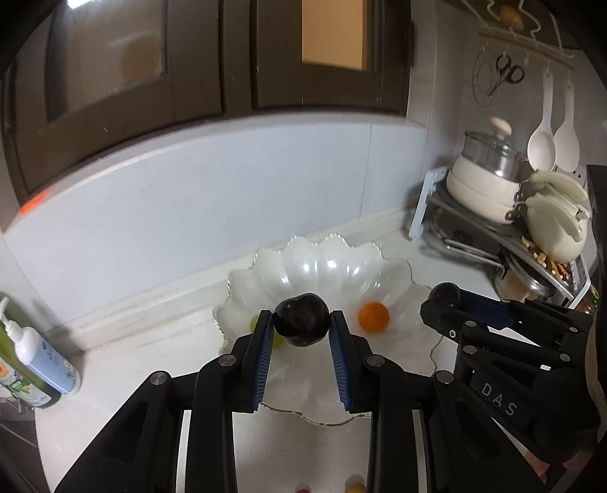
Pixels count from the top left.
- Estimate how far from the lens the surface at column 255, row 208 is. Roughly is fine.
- 32 cm
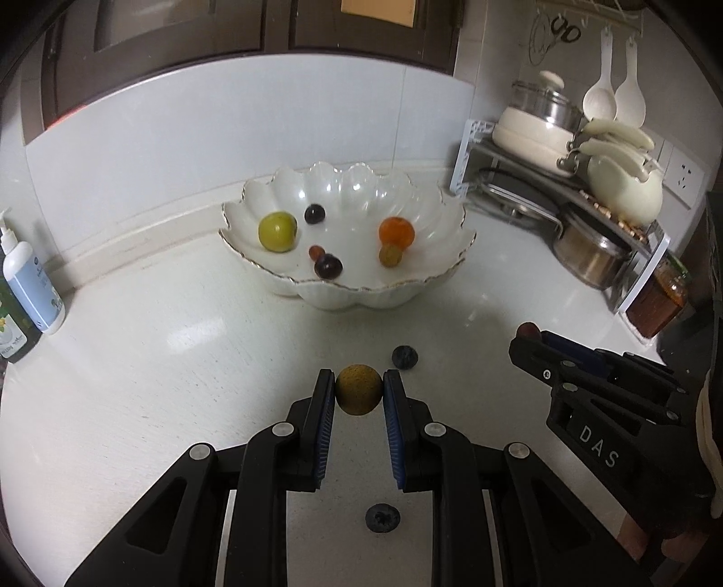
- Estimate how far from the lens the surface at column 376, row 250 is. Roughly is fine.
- 34 cm
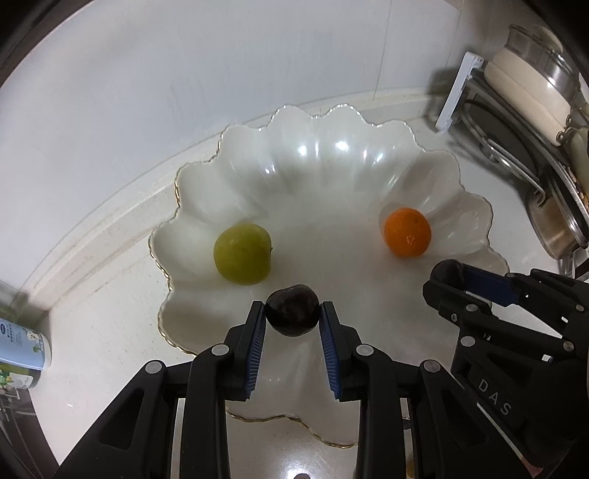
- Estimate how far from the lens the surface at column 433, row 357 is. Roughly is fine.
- 16 cm
